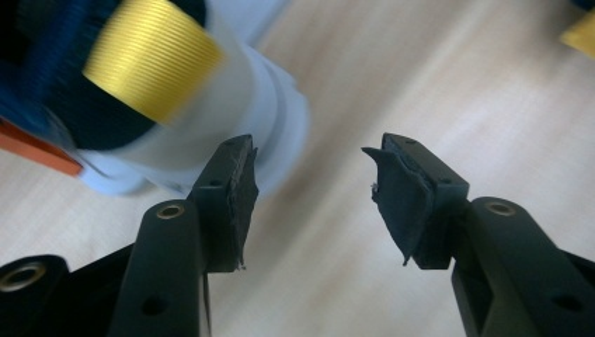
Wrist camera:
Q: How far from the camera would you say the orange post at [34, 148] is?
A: 14.9 cm
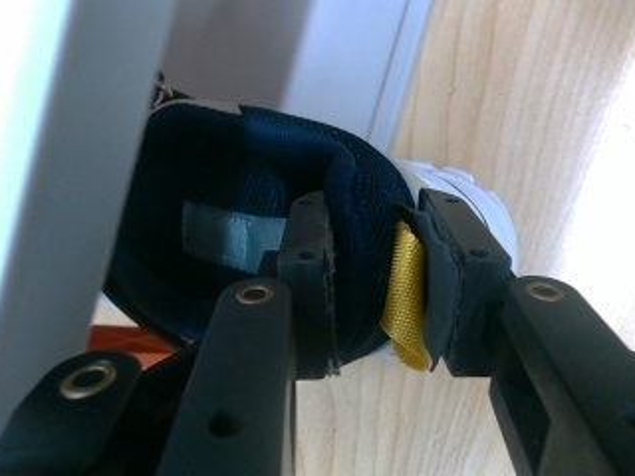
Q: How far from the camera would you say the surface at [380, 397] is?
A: 20.4 cm
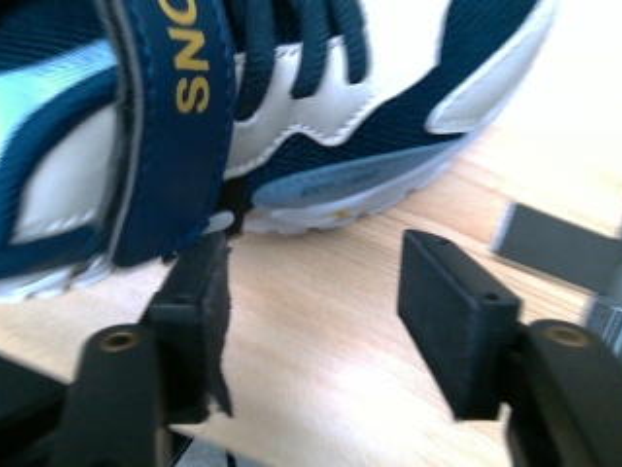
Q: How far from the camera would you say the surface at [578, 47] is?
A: 16.4 cm
